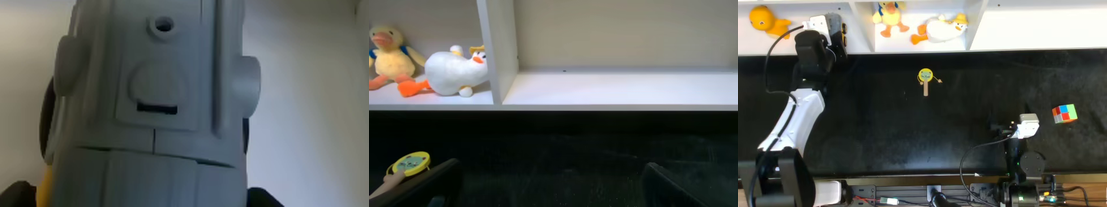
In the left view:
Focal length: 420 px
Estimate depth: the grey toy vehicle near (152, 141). roughly 9 centimeters
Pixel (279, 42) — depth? roughly 21 centimeters
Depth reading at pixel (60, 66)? roughly 9 centimeters
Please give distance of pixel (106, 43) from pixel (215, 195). roughly 4 centimeters
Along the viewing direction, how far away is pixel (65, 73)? roughly 9 centimeters
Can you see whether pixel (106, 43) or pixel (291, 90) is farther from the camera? pixel (291, 90)
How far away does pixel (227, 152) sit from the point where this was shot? roughly 9 centimeters
